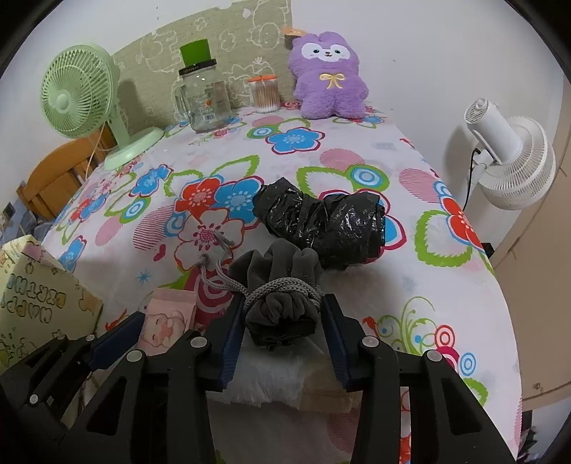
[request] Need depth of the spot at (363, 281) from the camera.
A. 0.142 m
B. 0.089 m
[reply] A
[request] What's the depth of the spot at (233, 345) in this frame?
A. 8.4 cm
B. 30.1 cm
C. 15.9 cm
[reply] A
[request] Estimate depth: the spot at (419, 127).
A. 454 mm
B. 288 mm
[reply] A
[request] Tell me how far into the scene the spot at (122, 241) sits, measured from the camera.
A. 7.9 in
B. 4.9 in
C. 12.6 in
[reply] A
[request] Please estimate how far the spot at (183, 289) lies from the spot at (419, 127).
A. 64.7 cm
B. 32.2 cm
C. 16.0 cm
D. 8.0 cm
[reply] A
